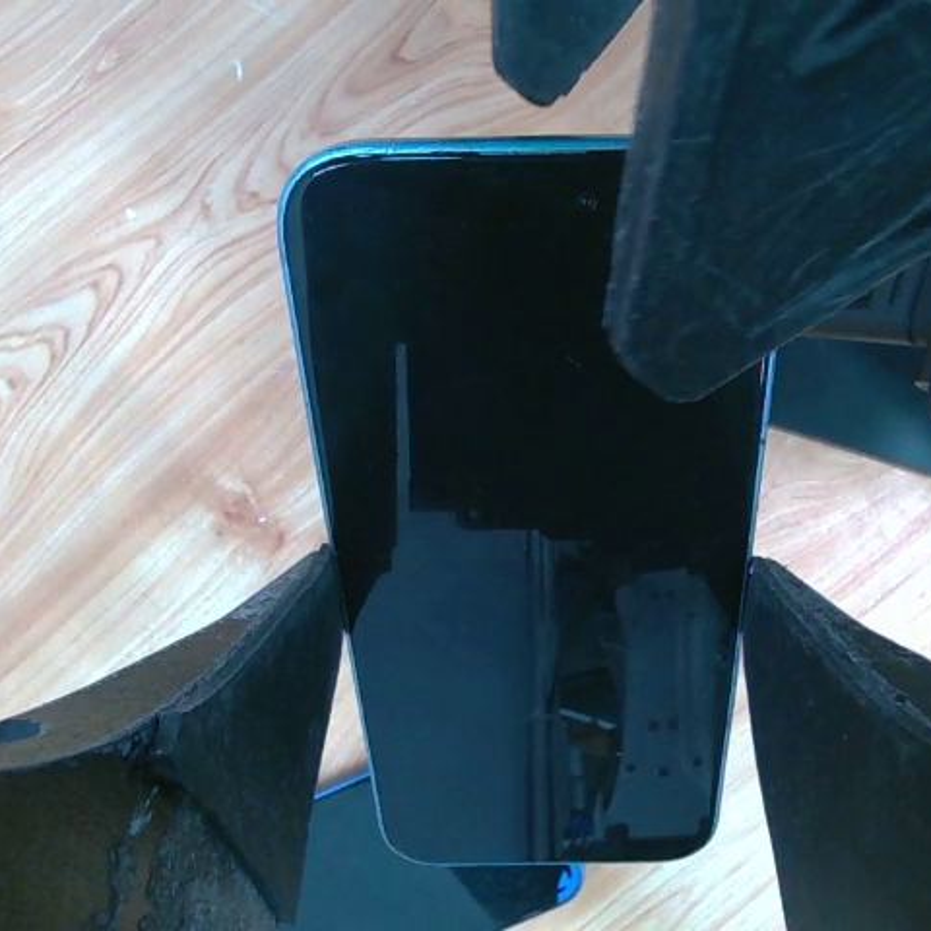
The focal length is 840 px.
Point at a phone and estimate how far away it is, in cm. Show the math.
Position in the image: (493, 447)
Endpoints: (331, 531), (760, 462)
Apparent size = √((760 − 331)² + (531 − 462)²) = 435 px
True size ≈ 7.0 cm
Depth = focal length × true size / apparent size = 840 × 7.0 / 435 = 13.5 cm
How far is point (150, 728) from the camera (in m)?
0.076
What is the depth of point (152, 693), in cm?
8.5
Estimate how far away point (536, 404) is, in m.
0.126
